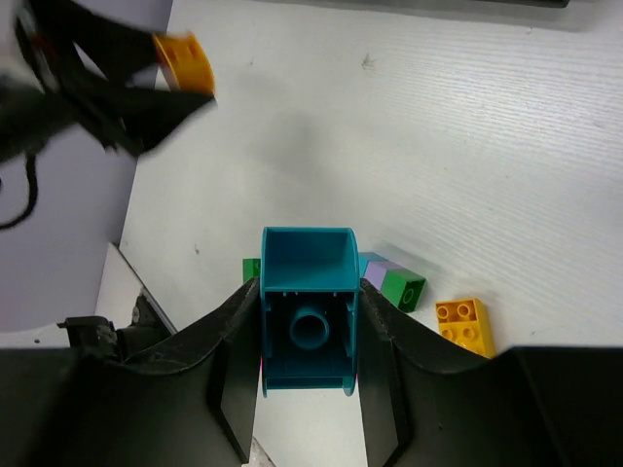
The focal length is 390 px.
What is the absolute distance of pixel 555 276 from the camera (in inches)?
9.85

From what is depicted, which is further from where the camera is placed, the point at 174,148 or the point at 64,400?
the point at 174,148

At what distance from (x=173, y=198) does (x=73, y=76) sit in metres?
0.362

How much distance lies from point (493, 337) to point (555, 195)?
10.8 centimetres

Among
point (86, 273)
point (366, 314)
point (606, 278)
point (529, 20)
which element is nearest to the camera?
point (366, 314)

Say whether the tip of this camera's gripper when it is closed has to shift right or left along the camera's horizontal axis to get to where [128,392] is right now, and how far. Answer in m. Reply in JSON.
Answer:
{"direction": "left", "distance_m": 0.022}

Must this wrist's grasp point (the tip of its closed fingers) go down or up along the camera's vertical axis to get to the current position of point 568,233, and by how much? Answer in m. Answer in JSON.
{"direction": "up", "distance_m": 0.020}

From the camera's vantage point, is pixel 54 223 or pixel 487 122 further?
pixel 54 223

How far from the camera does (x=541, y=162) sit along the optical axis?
25.9cm

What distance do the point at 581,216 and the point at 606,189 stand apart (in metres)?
0.021

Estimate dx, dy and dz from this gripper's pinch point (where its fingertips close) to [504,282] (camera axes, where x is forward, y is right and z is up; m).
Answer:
(0.123, 0.140, -0.015)

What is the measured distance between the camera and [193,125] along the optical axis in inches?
23.36

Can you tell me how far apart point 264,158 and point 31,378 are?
447 mm

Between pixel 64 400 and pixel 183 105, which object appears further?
pixel 183 105

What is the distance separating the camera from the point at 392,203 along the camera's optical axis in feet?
1.112

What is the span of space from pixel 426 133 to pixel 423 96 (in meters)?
0.032

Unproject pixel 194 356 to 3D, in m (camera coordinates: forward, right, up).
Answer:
(0.074, -0.022, -0.024)

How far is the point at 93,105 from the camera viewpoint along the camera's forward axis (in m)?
0.289

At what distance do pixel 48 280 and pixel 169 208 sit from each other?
0.356 metres

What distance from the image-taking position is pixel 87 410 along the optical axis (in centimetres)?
4.0

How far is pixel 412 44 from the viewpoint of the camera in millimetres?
332

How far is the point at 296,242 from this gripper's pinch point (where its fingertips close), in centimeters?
1.9

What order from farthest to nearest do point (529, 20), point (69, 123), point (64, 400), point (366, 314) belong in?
point (69, 123) > point (529, 20) > point (366, 314) > point (64, 400)

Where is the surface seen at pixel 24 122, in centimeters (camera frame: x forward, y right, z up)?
(28.6, -21.4, 8.3)

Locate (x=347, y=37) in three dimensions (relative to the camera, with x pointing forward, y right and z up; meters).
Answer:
(0.384, 0.039, 0.196)

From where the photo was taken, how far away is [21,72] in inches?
10.72

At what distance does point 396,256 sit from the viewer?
0.334 meters
